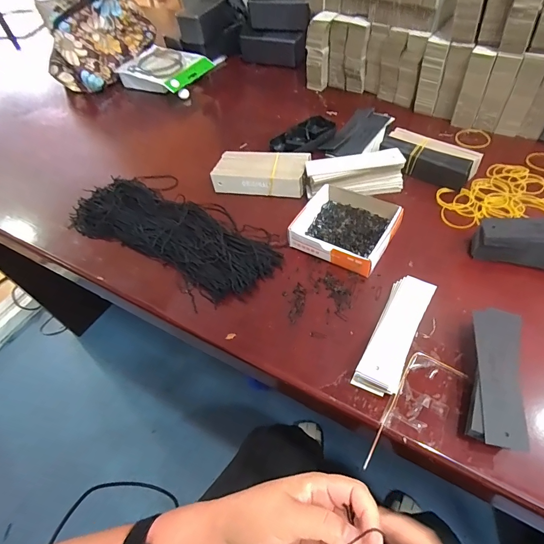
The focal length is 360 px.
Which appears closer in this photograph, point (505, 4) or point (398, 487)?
point (505, 4)

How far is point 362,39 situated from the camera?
2.012 ft

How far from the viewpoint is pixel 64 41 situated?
752 millimetres

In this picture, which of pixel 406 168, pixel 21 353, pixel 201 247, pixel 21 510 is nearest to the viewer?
pixel 201 247

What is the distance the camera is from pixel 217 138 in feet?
2.874

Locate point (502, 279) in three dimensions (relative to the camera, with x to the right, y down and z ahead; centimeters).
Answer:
(26.2, 0.9, 38.8)

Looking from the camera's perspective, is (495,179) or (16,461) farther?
(16,461)

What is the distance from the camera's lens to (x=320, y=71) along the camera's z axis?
0.682 m

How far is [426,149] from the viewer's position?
487mm

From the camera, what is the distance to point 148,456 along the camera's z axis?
101.1 centimetres

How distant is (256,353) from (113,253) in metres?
0.247

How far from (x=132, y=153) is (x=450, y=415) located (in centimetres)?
85.9

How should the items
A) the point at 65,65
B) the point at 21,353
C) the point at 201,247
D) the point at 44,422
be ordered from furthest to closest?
the point at 21,353, the point at 44,422, the point at 65,65, the point at 201,247

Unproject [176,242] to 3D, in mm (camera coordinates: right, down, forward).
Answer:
(-117, -35, 456)

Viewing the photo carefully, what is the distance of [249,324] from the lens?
0.391 metres

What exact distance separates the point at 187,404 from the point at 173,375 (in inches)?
4.26

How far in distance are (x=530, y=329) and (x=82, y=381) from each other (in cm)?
122.9

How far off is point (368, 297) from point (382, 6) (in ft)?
1.567

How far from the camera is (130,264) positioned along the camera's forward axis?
46.5 cm

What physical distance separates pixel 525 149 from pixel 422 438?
0.482 m

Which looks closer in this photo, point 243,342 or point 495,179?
point 243,342

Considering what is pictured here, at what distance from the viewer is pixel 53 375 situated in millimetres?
1172

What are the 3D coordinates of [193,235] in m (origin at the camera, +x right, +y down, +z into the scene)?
(-0.097, -0.044, 0.459)
